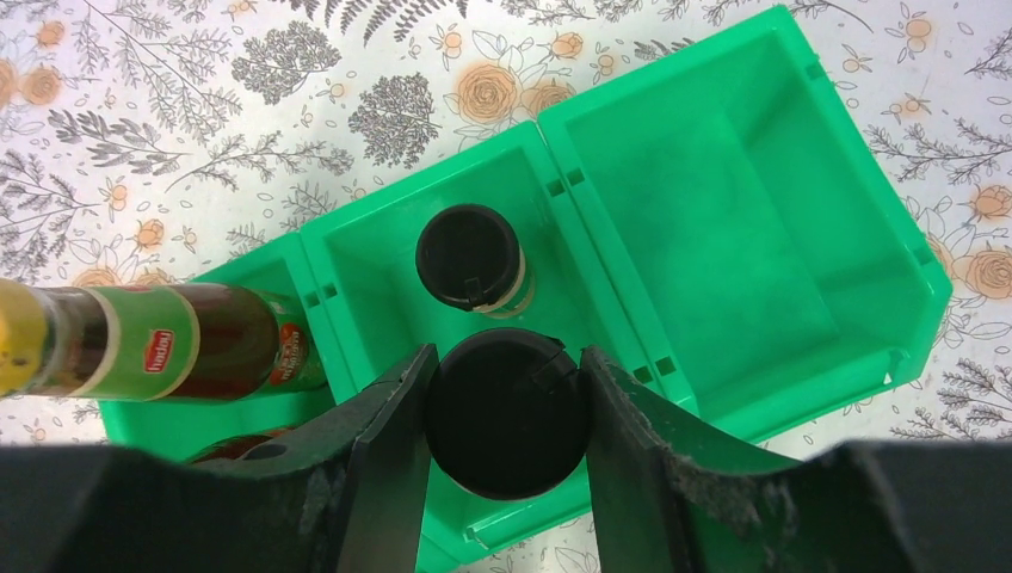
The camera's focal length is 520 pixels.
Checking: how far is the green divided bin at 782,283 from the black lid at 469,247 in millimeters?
186
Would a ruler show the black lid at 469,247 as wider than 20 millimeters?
yep
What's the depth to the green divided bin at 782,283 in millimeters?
283
